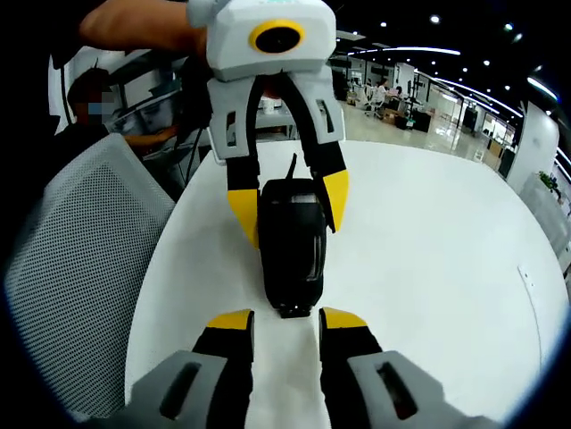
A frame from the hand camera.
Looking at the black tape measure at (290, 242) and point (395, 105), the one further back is point (395, 105).
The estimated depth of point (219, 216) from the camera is 23.7 centimetres.
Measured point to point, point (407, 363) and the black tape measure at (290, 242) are 9.4 centimetres apart.
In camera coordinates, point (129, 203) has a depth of 19.0 centimetres.
